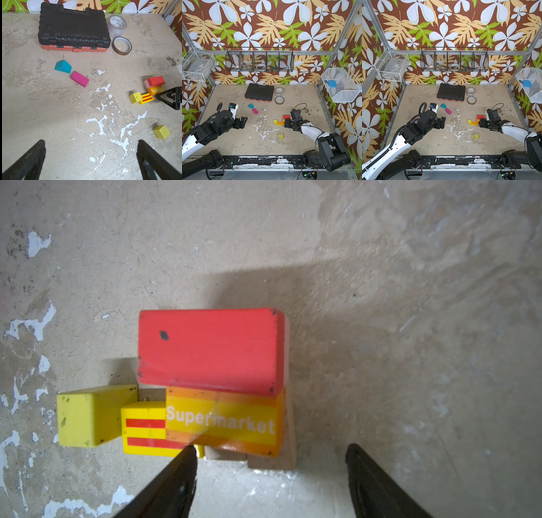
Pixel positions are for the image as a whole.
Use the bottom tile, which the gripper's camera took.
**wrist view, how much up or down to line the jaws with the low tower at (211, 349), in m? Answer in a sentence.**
That's 0.055m up, gripper frame.

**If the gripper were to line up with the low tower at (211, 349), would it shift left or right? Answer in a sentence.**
I'd say left.

